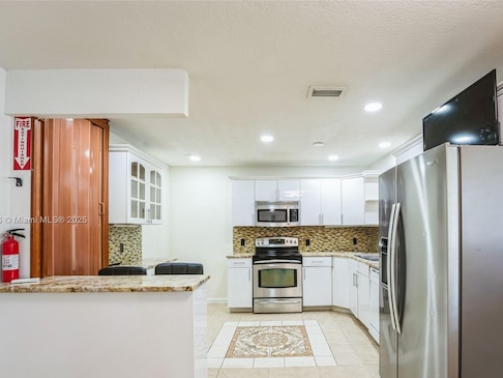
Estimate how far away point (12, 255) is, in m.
2.002
